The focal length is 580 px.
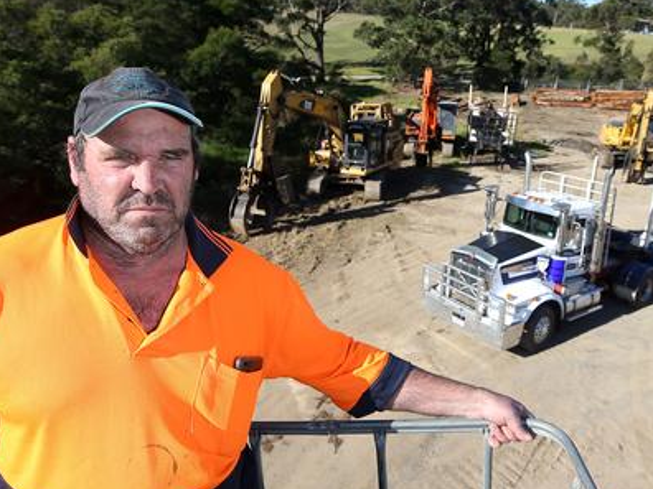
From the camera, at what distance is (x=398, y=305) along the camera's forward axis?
33.2 ft

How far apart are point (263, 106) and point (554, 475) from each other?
924cm

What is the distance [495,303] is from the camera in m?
8.10

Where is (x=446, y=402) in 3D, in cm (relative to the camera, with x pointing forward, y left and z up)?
(226, -46, -61)

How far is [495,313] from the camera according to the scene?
320 inches

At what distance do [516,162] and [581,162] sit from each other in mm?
2785

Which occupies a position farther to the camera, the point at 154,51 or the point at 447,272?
the point at 154,51

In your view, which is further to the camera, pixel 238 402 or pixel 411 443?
pixel 411 443

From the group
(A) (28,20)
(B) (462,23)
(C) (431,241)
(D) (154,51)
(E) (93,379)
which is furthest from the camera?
(B) (462,23)

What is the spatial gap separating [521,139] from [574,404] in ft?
66.0

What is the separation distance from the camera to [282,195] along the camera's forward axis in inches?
541

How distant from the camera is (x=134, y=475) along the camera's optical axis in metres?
1.66

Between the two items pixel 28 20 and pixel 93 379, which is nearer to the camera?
pixel 93 379

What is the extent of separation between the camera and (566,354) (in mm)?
8531

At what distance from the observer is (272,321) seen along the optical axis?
6.68 ft

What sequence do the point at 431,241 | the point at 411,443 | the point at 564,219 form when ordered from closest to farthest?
the point at 411,443 < the point at 564,219 < the point at 431,241

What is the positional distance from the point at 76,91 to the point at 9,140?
2.63 metres

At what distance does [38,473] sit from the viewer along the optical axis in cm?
161

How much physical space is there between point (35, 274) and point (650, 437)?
723 cm

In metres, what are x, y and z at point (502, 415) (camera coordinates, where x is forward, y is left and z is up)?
(2.23, -0.67, -0.65)

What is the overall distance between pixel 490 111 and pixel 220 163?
957 centimetres

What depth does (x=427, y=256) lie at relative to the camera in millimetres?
12511

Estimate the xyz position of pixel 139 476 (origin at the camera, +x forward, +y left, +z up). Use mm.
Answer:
(1666, 525, -652)
